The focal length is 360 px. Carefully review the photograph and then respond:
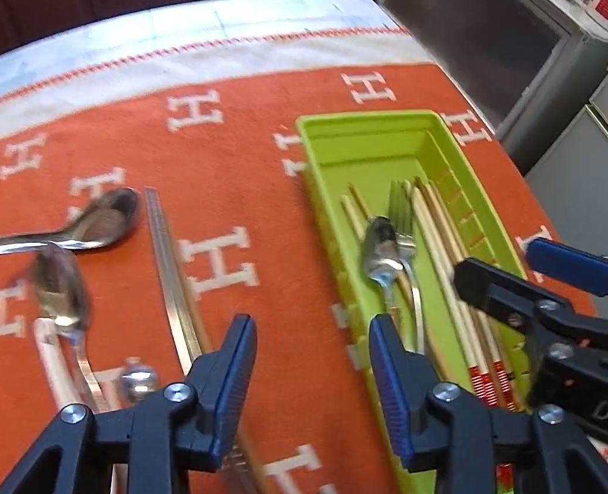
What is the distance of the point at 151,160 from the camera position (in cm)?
26.8

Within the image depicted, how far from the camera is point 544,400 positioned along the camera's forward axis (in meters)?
0.08

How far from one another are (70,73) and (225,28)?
19.3cm

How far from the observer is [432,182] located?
284 mm

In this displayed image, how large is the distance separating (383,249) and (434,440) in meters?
0.17

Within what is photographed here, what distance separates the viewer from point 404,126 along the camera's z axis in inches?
10.66

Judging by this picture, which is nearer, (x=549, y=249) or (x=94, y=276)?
(x=549, y=249)

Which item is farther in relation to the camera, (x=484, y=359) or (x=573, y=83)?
(x=573, y=83)

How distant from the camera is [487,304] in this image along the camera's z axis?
13.0 cm

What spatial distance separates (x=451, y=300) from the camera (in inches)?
9.32

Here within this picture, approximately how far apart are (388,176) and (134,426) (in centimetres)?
26.3

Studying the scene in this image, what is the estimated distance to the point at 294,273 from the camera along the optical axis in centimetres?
24.1

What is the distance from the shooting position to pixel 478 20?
59.5 centimetres

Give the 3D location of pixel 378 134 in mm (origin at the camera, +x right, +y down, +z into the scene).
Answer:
(59, -88, 271)

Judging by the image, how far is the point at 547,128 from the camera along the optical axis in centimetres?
58.7

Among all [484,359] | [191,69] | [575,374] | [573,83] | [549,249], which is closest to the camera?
[575,374]

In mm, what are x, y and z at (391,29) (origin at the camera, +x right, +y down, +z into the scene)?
(118, -294, 416)

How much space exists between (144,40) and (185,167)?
8.68 inches

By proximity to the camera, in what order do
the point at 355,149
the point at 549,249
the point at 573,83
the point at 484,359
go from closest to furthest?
the point at 549,249
the point at 484,359
the point at 355,149
the point at 573,83

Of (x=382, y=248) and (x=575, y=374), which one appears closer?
(x=575, y=374)

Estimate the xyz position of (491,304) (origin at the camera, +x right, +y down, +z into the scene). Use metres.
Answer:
(0.073, 0.024, 0.127)

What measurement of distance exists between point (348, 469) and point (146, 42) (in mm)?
457

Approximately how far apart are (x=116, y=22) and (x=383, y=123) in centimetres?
39.1
